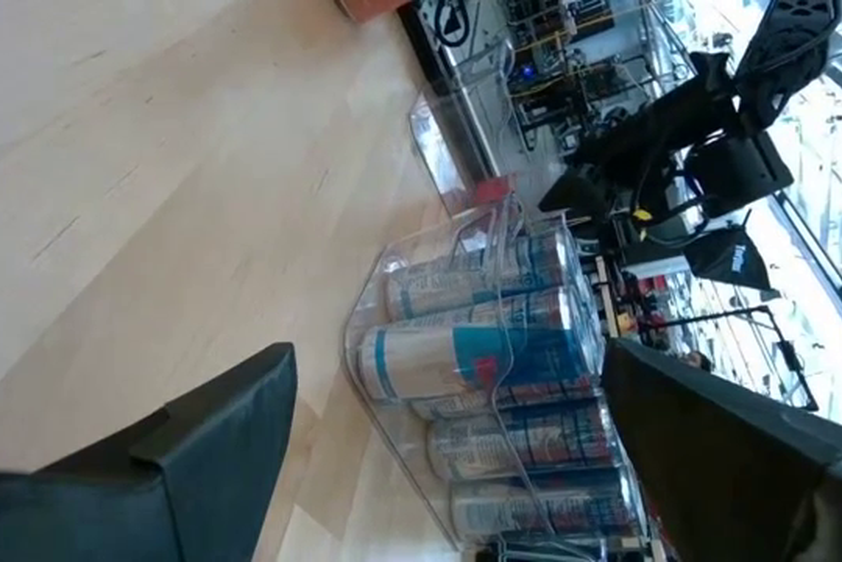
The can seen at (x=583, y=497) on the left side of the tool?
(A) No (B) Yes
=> A
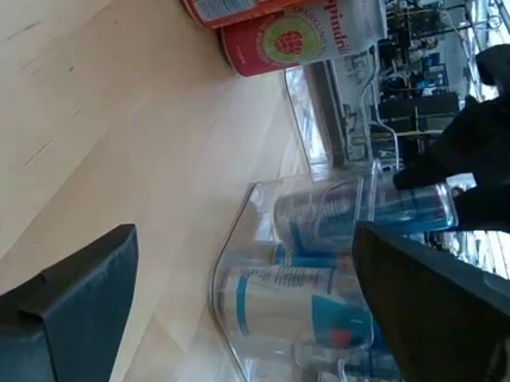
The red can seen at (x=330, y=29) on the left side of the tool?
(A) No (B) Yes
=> A
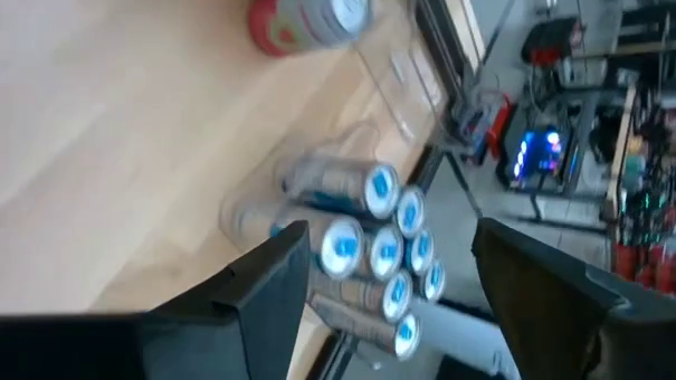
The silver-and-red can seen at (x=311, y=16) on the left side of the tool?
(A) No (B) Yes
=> B
